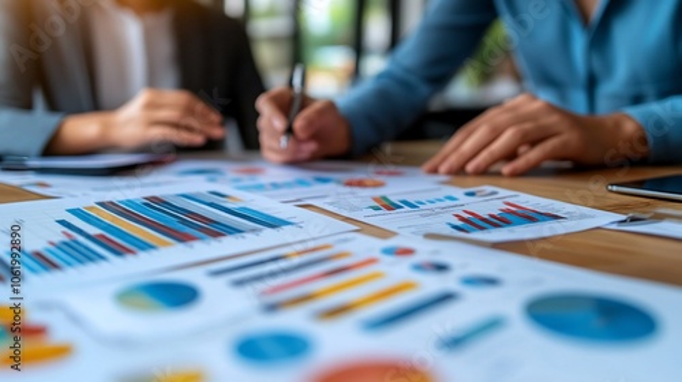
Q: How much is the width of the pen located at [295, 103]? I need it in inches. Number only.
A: 0.4
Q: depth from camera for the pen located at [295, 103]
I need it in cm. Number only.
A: 111.4
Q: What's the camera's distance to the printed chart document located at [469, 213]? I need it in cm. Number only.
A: 81.9
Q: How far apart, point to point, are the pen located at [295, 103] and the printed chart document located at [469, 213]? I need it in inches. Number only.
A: 14.0
